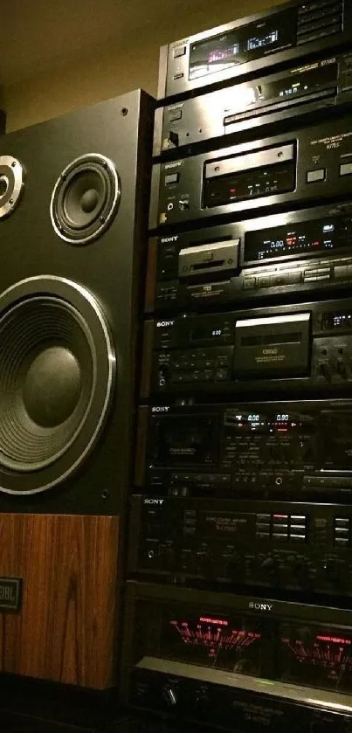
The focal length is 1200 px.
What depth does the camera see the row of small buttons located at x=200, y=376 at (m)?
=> 1.65 m
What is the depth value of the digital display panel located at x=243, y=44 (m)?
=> 1.72 m
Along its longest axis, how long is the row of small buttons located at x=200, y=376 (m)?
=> 0.08 m
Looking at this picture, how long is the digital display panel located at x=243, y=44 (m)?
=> 0.16 m
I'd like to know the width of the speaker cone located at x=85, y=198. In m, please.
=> 0.14 m
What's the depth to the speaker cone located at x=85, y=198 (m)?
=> 1.82 m
